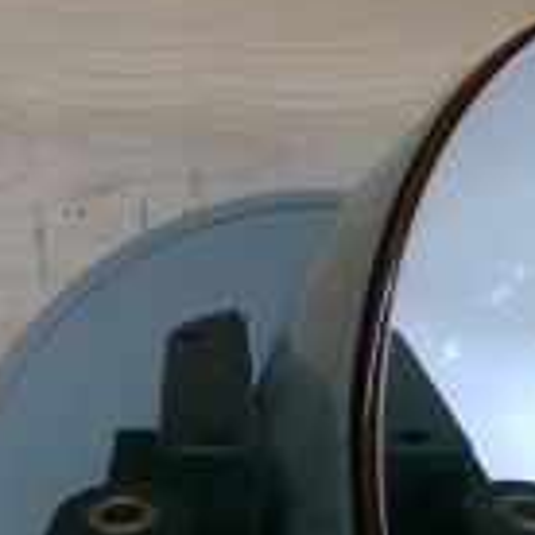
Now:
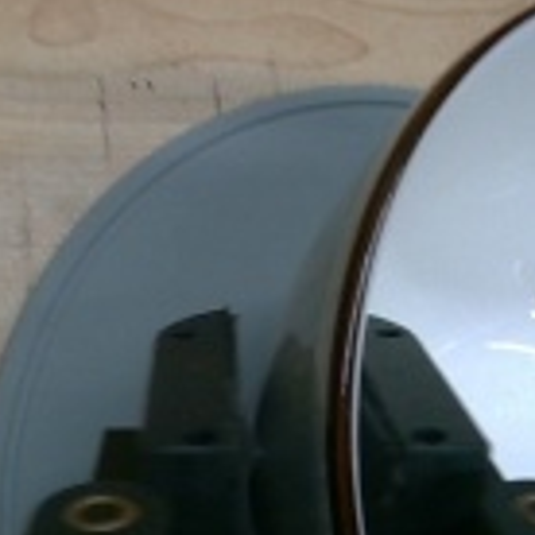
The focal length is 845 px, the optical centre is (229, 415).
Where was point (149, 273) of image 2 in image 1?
[78, 382]
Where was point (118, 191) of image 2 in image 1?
[50, 312]
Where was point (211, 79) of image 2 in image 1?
[139, 200]
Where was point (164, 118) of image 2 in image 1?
[95, 239]
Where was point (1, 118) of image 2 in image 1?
out of view
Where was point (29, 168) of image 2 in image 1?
out of view
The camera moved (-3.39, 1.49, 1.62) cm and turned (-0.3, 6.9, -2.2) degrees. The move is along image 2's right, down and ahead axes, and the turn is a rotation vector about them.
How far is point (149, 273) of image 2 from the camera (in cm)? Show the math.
Same point in image 1: (78, 382)
Lens distortion: small
Corrected for the turn = (78, 382) rotated by (0.3, -6.9, 2.2) degrees = (-28, 369)
Disparity in x = -28 − 149 = -177 px
Pixels from centre = -28 − 229 = -257 px
Depth = (focal length × move right − pixels from centre × move ahead) ÷ disparity = (845 × (-3.39) − (-257) × 1.62) ÷ (-177) = (-2864.55 − (-416.34)) ÷ (-177) = -2448.21 ÷ (-177) = 13.8 cm
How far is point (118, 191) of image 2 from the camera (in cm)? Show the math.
Same point in image 1: (50, 312)
Lens distortion: small
Corrected for the turn = (50, 312) rotated by (0.3, -6.9, 2.2) degrees = (-55, 295)
Disparity in x = -55 − 118 = -173 px
Pixels from centre = -55 − 229 = -284 px
Depth = (focal length × move right − pixels from centre × move ahead) ÷ disparity = (845 × (-3.39) − (-284) × 1.62) ÷ (-173) = (-2864.55 − (-460.08)) ÷ (-173) = -2404.47 ÷ (-173) = 13.9 cm
